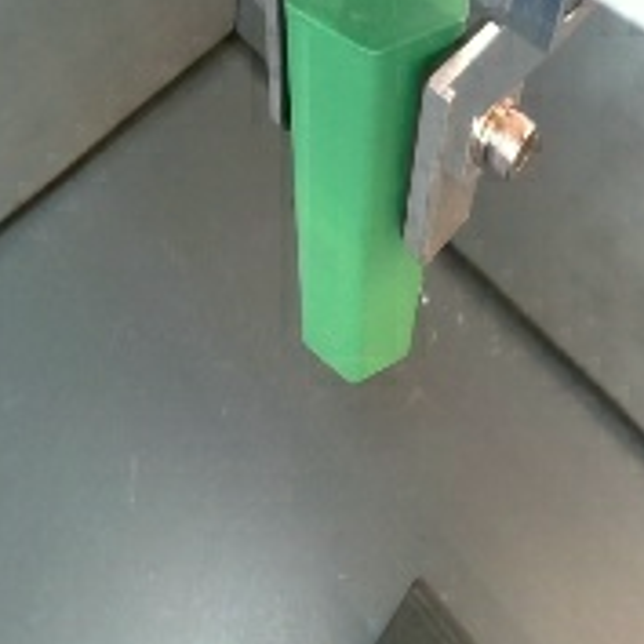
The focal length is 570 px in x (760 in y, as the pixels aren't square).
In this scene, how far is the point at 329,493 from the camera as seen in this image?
26.3cm

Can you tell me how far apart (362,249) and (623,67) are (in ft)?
0.603

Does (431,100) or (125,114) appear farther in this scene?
(125,114)

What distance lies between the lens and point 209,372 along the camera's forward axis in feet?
0.930

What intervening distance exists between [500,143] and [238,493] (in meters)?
0.187

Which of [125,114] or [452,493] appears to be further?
[125,114]

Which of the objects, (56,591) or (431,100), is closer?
(431,100)

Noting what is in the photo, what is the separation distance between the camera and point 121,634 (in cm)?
24.0

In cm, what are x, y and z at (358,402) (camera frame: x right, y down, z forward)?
(1.8, 2.9, 27.9)

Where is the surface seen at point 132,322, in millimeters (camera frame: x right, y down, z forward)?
(-97, 0, 293)

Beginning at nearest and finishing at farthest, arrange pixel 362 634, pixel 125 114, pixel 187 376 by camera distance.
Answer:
pixel 362 634 < pixel 187 376 < pixel 125 114

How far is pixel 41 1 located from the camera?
300 millimetres

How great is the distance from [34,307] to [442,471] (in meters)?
0.214

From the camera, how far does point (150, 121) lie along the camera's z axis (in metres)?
0.343

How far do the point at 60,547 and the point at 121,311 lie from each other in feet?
0.294

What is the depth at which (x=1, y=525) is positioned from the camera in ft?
0.836

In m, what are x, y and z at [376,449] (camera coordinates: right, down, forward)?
(0.026, 0.044, 0.271)

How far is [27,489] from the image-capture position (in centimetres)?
26.1

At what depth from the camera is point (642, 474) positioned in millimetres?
269

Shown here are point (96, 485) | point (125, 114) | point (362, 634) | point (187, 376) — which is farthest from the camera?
point (125, 114)

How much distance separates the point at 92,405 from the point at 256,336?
0.082m

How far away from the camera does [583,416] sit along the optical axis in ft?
0.914

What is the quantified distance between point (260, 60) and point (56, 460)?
0.218m
